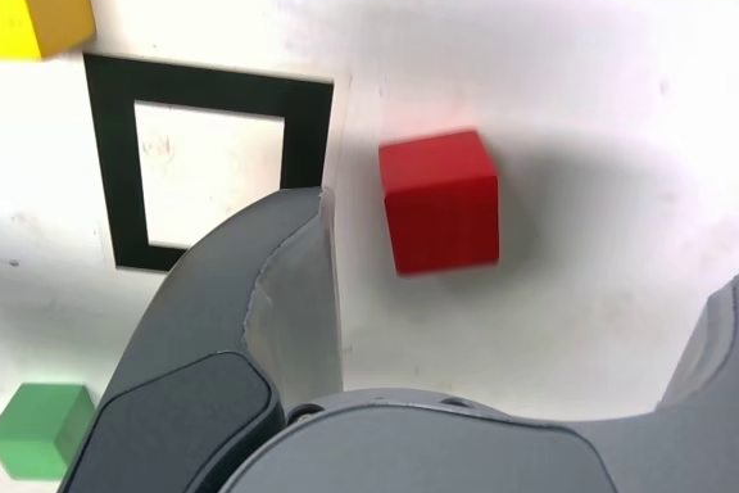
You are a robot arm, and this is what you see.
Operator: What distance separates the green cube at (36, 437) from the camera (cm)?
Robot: roughly 28 centimetres
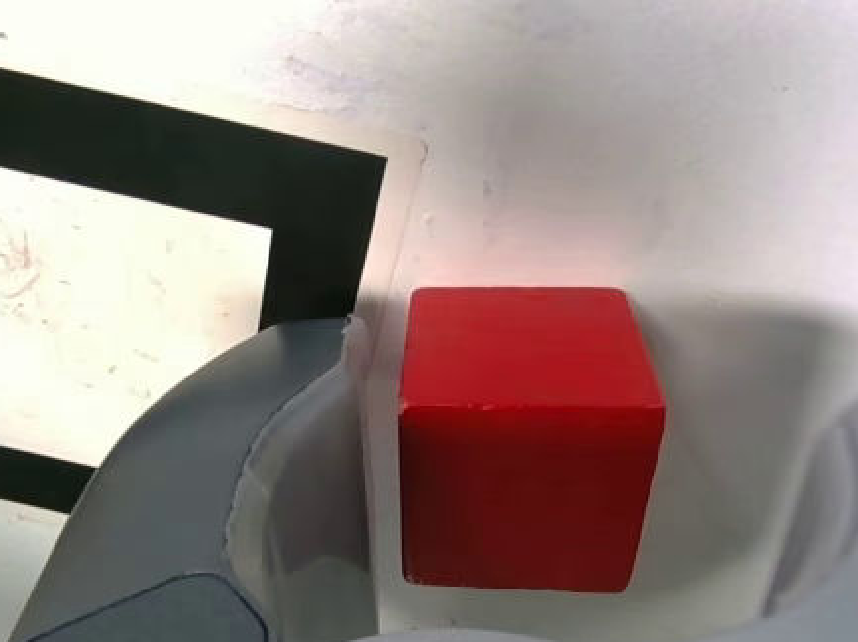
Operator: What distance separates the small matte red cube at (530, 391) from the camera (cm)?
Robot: roughly 11 centimetres
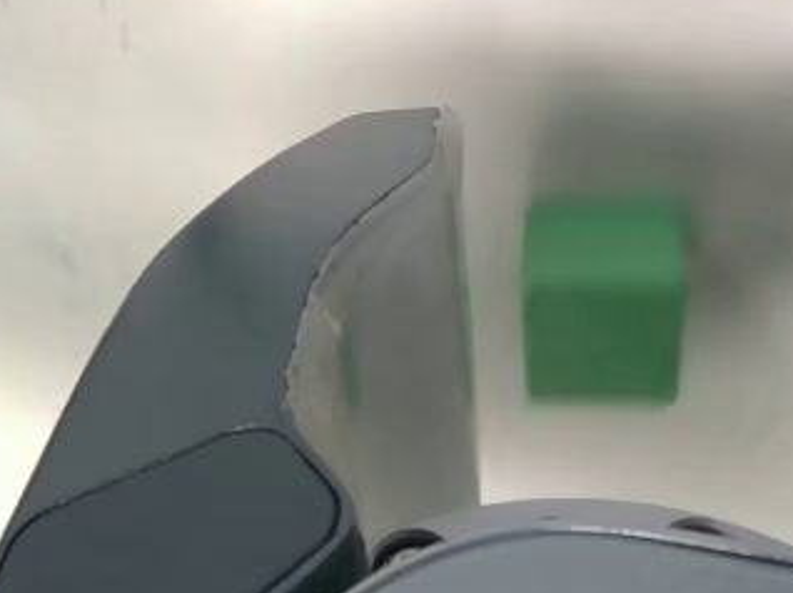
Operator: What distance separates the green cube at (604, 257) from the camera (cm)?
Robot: roughly 24 centimetres
